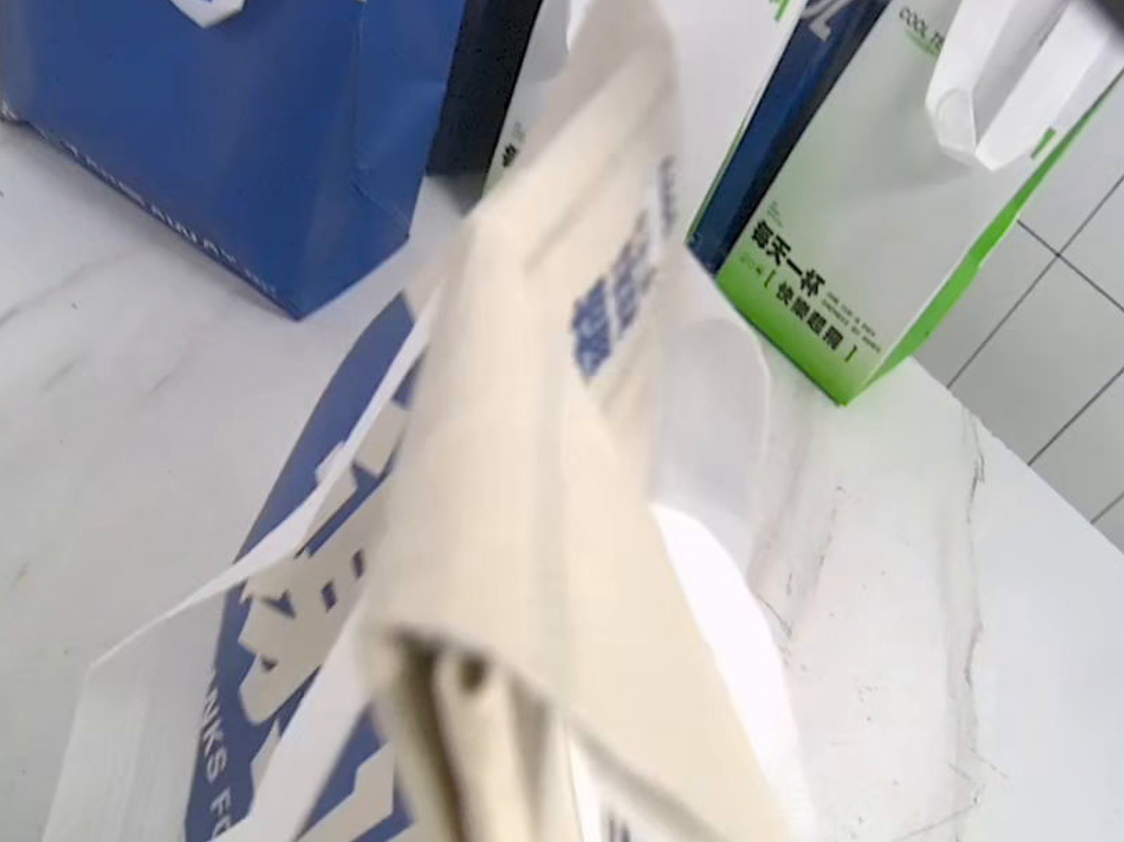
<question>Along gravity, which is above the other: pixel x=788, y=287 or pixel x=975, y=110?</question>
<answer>Pixel x=975, y=110</answer>
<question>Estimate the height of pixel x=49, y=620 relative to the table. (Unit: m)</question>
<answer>0.000 metres</answer>
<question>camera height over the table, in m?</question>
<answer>0.314 metres</answer>
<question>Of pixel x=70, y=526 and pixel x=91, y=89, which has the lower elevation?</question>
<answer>Pixel x=70, y=526</answer>
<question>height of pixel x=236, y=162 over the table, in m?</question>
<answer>0.062 metres</answer>
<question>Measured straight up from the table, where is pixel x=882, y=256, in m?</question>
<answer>0.090 metres</answer>
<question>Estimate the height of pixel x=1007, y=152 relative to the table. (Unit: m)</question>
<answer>0.170 metres</answer>
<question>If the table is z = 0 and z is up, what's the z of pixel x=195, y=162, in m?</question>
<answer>0.051 metres</answer>
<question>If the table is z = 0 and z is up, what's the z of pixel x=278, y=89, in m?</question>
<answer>0.102 metres</answer>
